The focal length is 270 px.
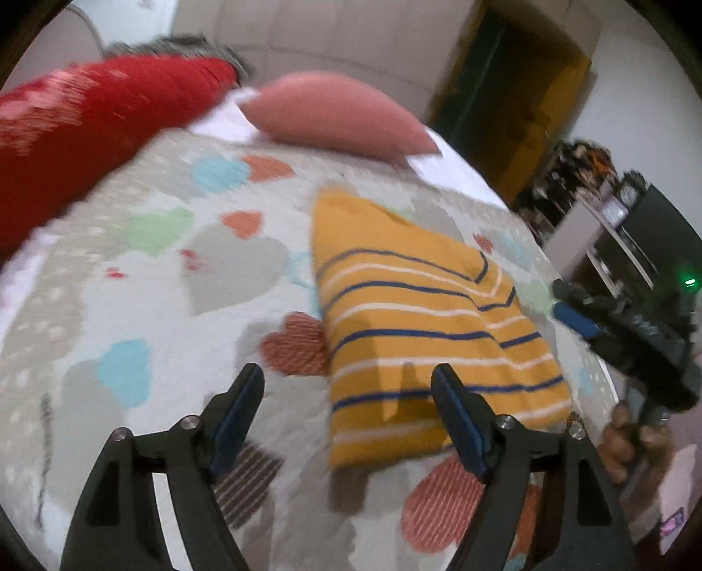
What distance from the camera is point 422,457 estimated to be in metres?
0.17

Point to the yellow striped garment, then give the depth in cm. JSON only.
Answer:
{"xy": [420, 333], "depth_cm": 17.0}

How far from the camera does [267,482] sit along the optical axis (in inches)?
5.33

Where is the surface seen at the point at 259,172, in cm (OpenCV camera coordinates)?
(-13.7, -18.7, 37.0)

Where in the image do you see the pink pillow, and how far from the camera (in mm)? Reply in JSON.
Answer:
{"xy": [338, 117], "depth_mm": 441}

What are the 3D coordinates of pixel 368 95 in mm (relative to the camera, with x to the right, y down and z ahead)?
(44, -418, 455)

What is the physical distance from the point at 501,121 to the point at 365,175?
9.655 feet

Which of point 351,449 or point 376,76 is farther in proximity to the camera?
point 376,76

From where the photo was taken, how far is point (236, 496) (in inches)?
4.80

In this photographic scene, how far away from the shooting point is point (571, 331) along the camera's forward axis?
350 millimetres

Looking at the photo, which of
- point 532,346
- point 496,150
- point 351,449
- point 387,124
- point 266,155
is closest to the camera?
point 351,449

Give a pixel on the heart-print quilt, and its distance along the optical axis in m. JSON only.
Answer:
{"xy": [145, 316], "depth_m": 0.181}

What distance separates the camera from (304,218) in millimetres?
333

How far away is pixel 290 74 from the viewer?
4.712ft

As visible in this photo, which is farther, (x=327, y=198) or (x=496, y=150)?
(x=496, y=150)

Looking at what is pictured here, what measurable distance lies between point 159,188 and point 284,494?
388mm

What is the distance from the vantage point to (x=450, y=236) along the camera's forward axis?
0.41 m

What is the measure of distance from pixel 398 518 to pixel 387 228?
0.864ft

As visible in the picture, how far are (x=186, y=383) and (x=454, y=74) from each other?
127.86 inches

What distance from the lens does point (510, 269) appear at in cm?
40.6
